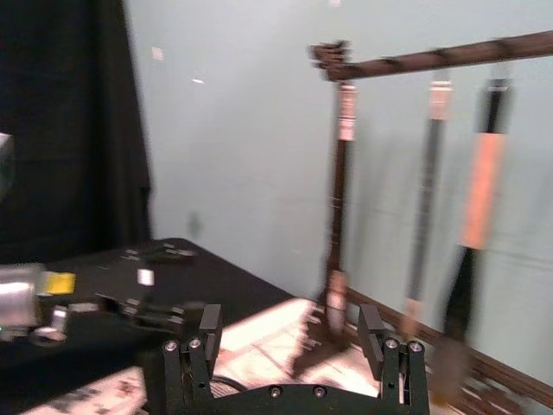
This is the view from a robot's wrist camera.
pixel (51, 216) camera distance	82.4 centimeters
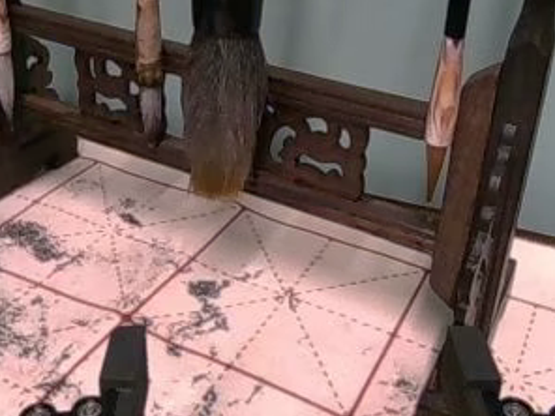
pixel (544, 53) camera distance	22.8 centimeters
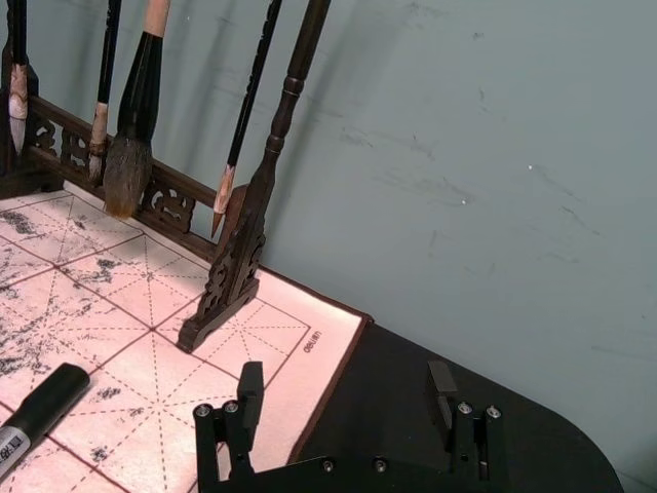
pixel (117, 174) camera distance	30.3 centimeters
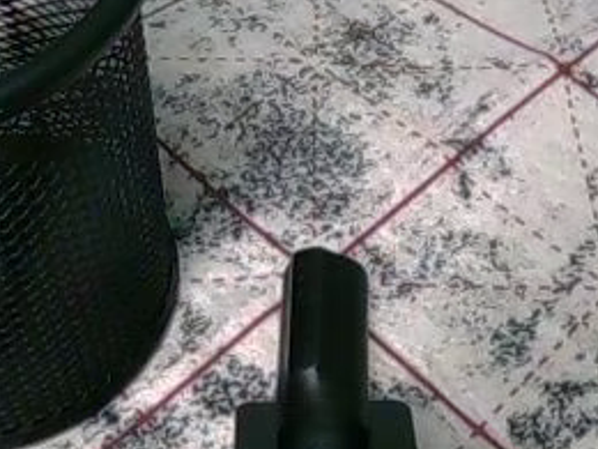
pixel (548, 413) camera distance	20.0 centimeters
